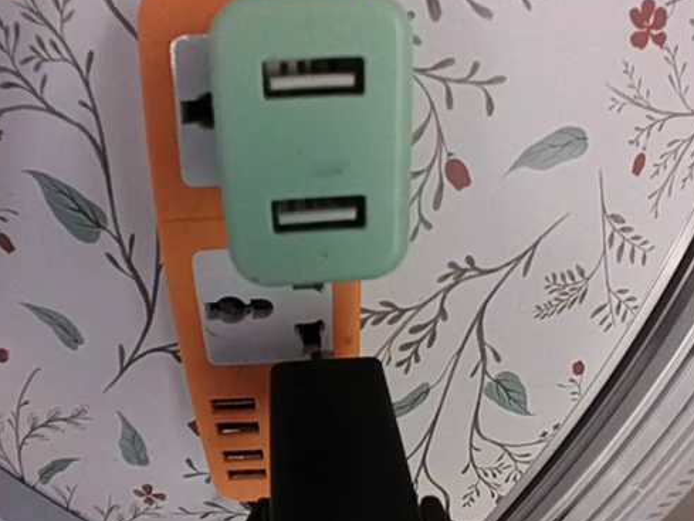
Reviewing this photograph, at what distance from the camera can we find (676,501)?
257 millimetres

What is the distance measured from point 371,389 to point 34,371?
0.138m

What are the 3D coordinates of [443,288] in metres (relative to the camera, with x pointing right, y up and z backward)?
(0.032, -0.009, -0.160)

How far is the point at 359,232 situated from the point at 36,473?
0.213 m

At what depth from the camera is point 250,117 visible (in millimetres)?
57

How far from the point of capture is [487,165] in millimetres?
143

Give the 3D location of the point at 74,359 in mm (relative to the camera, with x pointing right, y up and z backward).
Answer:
(-100, -36, -156)

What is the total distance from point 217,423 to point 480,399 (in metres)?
0.105

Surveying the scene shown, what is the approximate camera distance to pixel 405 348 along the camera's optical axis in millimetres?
168

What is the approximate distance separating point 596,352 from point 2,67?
240 mm

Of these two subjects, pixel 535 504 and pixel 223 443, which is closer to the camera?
pixel 223 443

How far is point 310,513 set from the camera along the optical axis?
74mm

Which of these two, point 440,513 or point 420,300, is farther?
point 420,300

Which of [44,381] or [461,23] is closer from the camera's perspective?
[461,23]

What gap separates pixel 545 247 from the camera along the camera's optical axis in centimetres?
15.8

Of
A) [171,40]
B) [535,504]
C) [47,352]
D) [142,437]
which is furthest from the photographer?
[535,504]

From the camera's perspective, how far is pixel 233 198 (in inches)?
2.41

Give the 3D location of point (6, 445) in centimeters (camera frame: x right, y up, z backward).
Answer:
(-15.4, -8.2, -17.1)

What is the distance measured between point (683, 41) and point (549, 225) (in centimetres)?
8.5

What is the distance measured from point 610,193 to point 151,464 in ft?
0.686

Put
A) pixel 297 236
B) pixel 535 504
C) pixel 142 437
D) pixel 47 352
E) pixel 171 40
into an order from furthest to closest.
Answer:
pixel 535 504 > pixel 142 437 > pixel 47 352 > pixel 171 40 > pixel 297 236

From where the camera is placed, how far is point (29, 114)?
4.66 inches

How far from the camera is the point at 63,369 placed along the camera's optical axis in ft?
0.514
